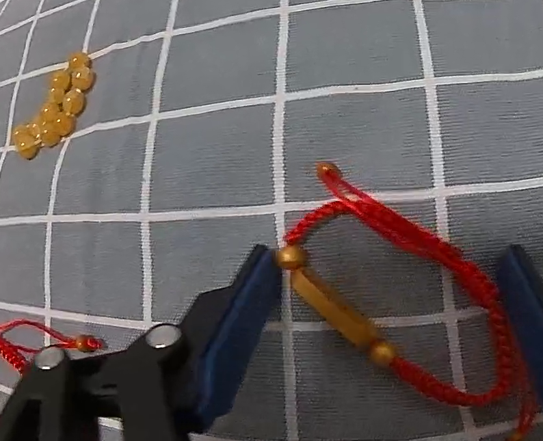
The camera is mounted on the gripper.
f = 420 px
The 3D distance between the point at column 301, row 160 and the point at column 219, row 227 comes to 34 millimetres.
The point at column 464, row 297 is at a depth of 107 millimetres.
The additional distance from the camera to the point at column 83, row 238, beyond the point at column 540, row 238, is 49 millimetres.
Looking through the camera, the point at column 149, row 130 is about 150 millimetres away.
